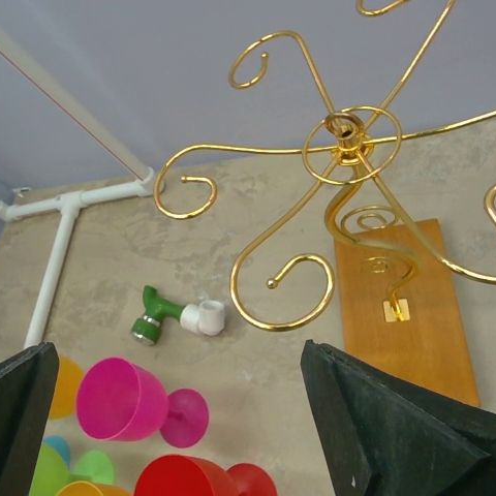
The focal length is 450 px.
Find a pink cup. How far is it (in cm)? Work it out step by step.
Location: (136, 415)
Edge pixels: (139, 439), (146, 370)
Span in pixels = √((146 - 139)² + (439 - 370)²) = 69 px
Real span ≈ 7.0 cm
Distance = focal length · real span / span in pixels = 450 · 7.0 / 69 = 45.7 cm
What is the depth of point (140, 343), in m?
0.675
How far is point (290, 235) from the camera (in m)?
0.629
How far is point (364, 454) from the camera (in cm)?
9.7
